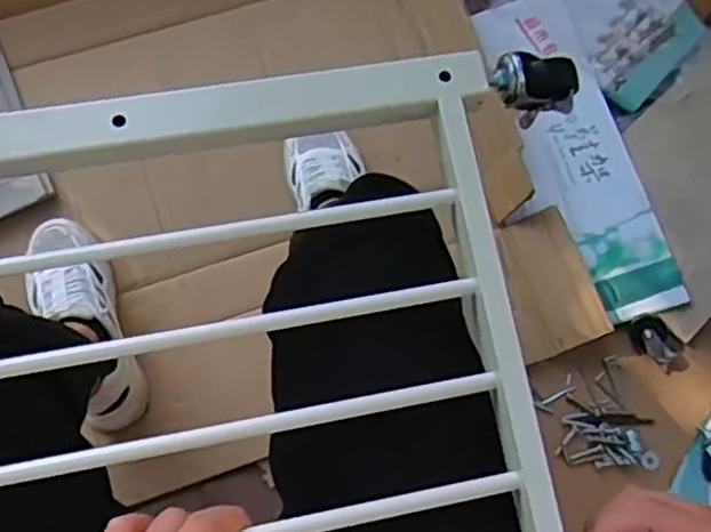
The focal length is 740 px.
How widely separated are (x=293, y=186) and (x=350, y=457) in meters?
0.55

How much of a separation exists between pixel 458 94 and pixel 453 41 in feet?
2.05

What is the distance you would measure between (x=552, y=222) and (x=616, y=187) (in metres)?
0.10

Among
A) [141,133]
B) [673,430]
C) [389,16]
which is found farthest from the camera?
[389,16]

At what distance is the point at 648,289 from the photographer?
96.0 centimetres

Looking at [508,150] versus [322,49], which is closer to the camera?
[508,150]

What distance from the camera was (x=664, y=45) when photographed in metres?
1.10

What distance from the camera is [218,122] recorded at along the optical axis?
0.46 meters

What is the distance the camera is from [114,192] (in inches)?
40.61

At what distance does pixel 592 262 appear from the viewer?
0.99m

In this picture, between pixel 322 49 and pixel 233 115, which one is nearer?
pixel 233 115

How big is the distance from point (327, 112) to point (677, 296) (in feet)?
2.18

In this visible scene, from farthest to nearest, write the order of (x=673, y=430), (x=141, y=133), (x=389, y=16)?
(x=389, y=16) → (x=673, y=430) → (x=141, y=133)

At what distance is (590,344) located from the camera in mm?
970

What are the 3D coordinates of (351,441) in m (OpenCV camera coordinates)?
(-0.003, 0.120, 0.506)

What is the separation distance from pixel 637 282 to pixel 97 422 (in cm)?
71.1

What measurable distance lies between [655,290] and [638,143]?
23.9cm

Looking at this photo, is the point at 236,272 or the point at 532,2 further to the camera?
the point at 532,2

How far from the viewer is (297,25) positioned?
3.830ft

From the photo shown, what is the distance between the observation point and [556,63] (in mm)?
497

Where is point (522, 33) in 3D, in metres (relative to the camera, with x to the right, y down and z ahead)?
(0.243, -0.337, 1.076)

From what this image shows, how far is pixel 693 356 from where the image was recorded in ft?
3.18

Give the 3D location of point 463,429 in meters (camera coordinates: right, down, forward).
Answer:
(0.069, 0.104, 0.471)
